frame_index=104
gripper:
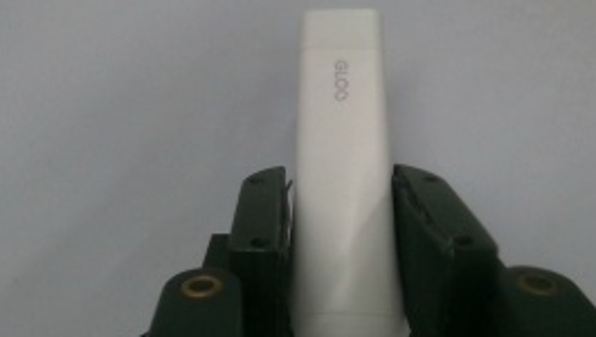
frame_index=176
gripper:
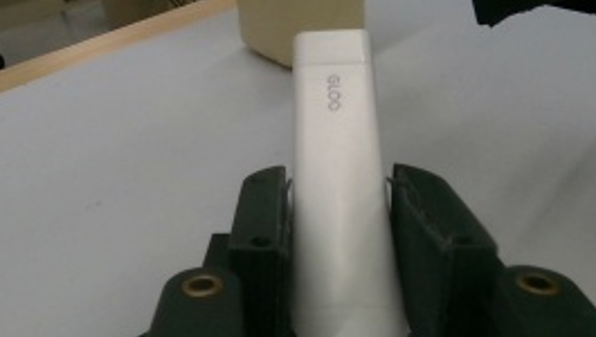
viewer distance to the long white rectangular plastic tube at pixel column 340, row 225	86 mm
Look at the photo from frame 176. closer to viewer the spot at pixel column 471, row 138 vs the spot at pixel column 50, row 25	the spot at pixel column 471, row 138
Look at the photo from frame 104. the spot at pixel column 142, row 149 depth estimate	144 mm
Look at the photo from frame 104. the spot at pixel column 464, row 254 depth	70 mm
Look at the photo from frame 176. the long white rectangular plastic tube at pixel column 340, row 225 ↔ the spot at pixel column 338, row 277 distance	10 mm
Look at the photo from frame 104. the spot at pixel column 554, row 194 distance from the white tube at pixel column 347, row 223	71 mm
